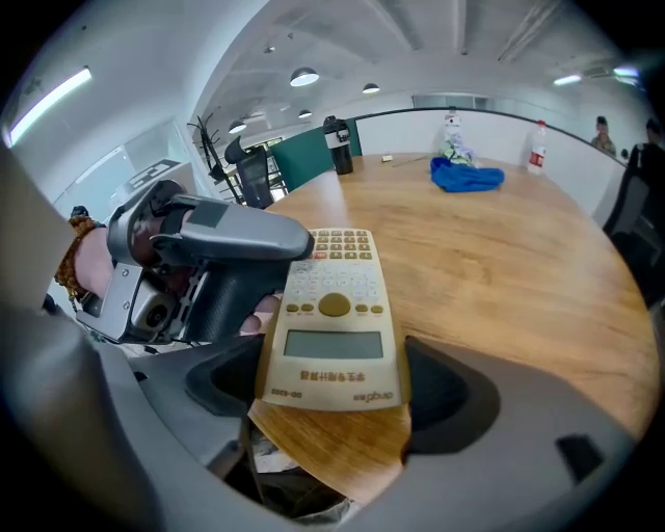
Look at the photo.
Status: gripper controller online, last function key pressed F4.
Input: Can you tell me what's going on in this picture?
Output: A gripper is holding a pale calculator over a wooden table in an office-like room, with a cloth and some bottles further back.
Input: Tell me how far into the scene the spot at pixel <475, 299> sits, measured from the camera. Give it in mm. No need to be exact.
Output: Looks like 120 millimetres.
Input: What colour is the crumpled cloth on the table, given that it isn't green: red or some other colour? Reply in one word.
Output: Blue
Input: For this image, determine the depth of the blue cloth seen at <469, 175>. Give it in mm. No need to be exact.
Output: About 287 millimetres.
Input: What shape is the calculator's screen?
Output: The calculator's screen is rectangular.
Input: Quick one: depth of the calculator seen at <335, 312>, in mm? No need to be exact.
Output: I'd say 88 millimetres.
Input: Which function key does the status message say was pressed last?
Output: The last function key pressed was F4.
